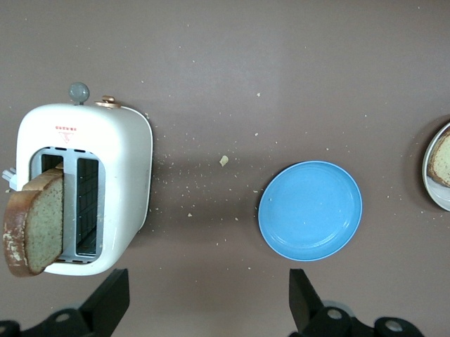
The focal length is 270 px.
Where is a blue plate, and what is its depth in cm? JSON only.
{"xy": [310, 213], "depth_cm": 53.2}
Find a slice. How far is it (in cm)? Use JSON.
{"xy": [33, 213], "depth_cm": 27.6}
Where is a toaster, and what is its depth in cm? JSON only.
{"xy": [102, 140], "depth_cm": 32.1}
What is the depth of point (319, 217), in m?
0.534
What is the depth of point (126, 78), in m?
0.462
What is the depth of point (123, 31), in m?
0.447
